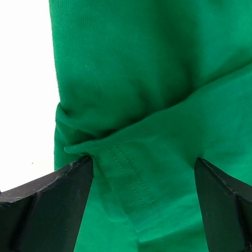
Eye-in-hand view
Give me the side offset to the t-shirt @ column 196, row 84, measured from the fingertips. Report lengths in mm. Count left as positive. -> -32
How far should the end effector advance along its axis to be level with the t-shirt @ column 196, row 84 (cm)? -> 2.3
